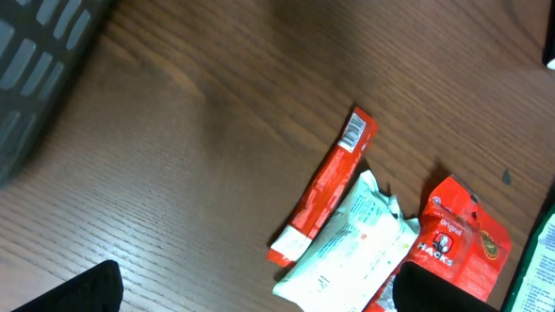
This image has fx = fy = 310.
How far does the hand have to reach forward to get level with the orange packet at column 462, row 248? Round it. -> 14 cm
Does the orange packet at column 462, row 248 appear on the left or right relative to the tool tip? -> right
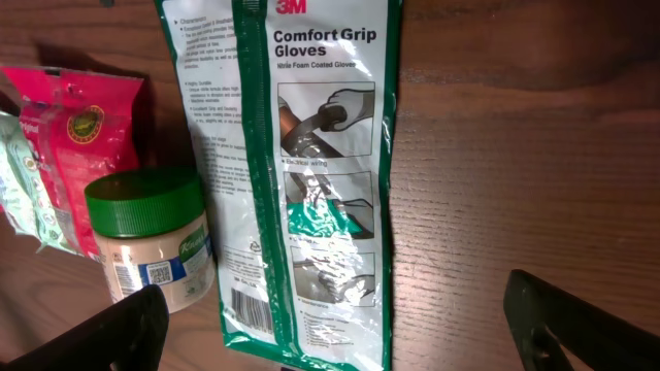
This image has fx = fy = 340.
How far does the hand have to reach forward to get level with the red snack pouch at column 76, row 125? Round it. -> 15 cm
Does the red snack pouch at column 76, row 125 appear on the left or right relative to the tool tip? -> left
